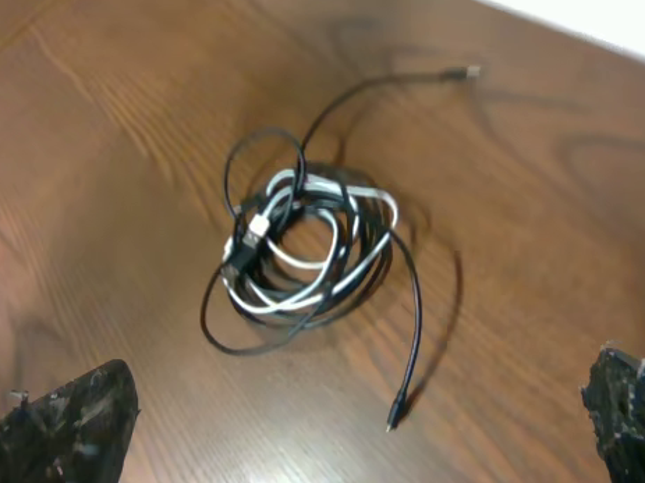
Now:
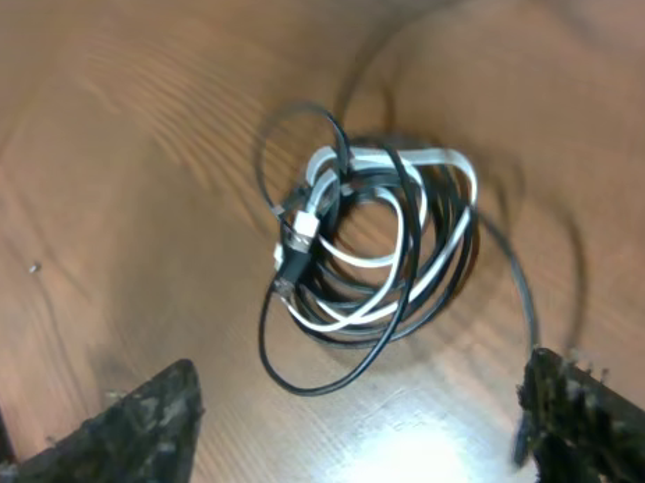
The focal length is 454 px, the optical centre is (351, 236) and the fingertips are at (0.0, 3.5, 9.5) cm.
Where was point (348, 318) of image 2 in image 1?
[278, 305]
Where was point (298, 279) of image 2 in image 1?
[243, 268]
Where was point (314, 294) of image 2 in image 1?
[253, 282]
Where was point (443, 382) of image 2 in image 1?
[346, 363]
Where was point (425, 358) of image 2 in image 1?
[334, 344]
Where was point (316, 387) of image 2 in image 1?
[244, 350]
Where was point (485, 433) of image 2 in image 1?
[372, 404]
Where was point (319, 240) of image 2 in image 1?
[266, 240]
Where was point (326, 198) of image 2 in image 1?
[279, 208]
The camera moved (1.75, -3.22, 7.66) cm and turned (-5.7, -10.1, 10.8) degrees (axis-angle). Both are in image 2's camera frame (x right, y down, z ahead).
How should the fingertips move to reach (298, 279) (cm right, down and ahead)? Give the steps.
Same point in image 1: (243, 268)
Lens distortion: small
Corrected for the turn = (243, 268) rotated by (5.7, 10.1, -10.8) degrees = (328, 234)
Parallax in y = 234 - 279 = -45 px
Pixels from centre = 234 - 236 = -2 px
Depth = (focal length * move down - pixels from centre * move ahead) / parallax = (454 * (-3.22) - (-2) * 7.66) / (-45) = (-1461.88 - (-15.32)) / (-45) = -1446.56 / (-45) = 32.1 cm
Right of the camera = (x - centre x) * depth / focal length = (298 - 351) * 32.1 / 454 = -3.7 cm
Down from the camera = (y - centre y) * depth / focal length = (279 - 236) * 32.1 / 454 = 3.0 cm
Offset = (right, down, depth) - fingertips = (-3.7, 3.0, 32.1) - (0.0, 3.5, 9.5) = (-3.7, -0.5, 22.6) cm
Between the fingers? no
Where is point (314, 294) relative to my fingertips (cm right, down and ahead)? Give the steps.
Same point in image 1: (253, 282)
Lens distortion: small
Corrected for the turn = (253, 282) rotated by (5.7, 10.1, -10.8) degrees = (340, 246)
Parallax in y = 246 - 294 = -48 px
Pixels from centre = 246 - 236 = 10 px
Depth = (focal length * move down - pixels from centre * move ahead) / parallax = (454 * (-3.22) - 10 * 7.66) / (-48) = (-1461.88 - 76.6) / (-48) = -1538.48 / (-48) = 32.1 cm
Right of the camera = (x - centre x) * depth / focal length = (314 - 351) * 32.1 / 454 = -2.6 cm
Down from the camera = (y - centre y) * depth / focal length = (294 - 236) * 32.1 / 454 = 4.1 cm
Offset = (right, down, depth) - fingertips = (-2.6, 4.1, 32.1) - (0.0, 3.5, 9.5) = (-2.6, 0.6, 22.6) cm
Between the fingers? no
